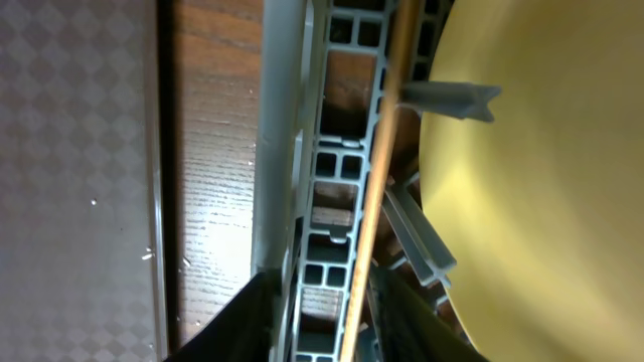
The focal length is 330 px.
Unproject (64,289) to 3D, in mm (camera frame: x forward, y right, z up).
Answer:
(214, -168, -73)

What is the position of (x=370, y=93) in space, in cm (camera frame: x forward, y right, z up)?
(17.1, 2.7, 4.5)

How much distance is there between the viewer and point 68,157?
0.619 ft

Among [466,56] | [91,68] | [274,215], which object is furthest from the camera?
[91,68]

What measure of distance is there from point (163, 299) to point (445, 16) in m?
0.234

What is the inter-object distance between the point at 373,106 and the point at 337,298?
12.4 centimetres

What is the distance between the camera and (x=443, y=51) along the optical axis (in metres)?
0.150

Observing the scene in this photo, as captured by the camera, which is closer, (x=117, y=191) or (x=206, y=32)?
(x=206, y=32)

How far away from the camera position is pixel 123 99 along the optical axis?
0.179m

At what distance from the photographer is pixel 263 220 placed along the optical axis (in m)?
0.091

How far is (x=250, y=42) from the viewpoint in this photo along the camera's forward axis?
0.562 ft

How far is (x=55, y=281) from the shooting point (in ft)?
0.699

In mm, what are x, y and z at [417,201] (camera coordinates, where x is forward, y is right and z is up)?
(188, 57, -13)

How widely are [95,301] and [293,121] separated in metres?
0.215

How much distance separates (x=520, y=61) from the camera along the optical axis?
0.504 feet

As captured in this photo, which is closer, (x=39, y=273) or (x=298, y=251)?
(x=298, y=251)

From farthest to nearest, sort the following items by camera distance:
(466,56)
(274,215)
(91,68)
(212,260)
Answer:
1. (212,260)
2. (91,68)
3. (466,56)
4. (274,215)

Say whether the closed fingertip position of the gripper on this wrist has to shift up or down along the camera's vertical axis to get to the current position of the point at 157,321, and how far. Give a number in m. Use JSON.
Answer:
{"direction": "down", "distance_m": 0.062}

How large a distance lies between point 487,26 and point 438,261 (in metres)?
0.115

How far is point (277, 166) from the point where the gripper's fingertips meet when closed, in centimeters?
4.0

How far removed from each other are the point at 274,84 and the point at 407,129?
0.115 metres

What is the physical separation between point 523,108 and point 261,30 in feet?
0.452

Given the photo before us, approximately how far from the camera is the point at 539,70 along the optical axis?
0.151 m

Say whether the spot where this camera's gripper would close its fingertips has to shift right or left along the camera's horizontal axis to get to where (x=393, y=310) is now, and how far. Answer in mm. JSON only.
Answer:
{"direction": "right", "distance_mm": 17}

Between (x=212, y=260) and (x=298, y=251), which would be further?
(x=212, y=260)

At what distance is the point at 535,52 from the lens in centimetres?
15.0

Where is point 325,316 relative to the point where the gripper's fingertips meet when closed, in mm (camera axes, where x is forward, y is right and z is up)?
(125, 5, -57)
